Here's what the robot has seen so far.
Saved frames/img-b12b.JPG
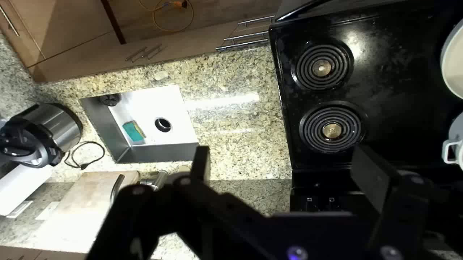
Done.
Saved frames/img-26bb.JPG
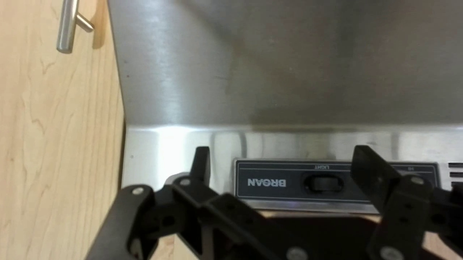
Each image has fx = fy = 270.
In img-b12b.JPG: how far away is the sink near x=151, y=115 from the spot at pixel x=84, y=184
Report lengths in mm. Looks like 685mm.
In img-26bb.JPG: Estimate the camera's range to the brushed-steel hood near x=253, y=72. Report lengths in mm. Looks like 164mm.
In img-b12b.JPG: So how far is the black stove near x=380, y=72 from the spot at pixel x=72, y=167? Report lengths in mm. My estimate is 1649mm.
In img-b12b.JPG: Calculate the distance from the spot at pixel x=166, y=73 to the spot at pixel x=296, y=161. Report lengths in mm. Roughly 634mm in a straight line.
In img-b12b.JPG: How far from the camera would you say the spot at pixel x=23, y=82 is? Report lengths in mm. Close to 1268mm.
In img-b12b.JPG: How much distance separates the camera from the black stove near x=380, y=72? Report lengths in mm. Maybe 807mm.
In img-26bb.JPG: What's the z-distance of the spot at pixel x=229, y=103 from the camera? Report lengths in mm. The spot at pixel x=229, y=103 sits about 192mm away.
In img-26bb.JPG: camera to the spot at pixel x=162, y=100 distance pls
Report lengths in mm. It's roughly 194mm from the lens.
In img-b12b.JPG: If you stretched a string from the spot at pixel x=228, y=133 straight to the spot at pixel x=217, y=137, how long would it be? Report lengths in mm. Around 59mm.
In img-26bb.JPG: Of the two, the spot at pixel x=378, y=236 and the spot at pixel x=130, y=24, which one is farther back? The spot at pixel x=130, y=24 is the farther one.
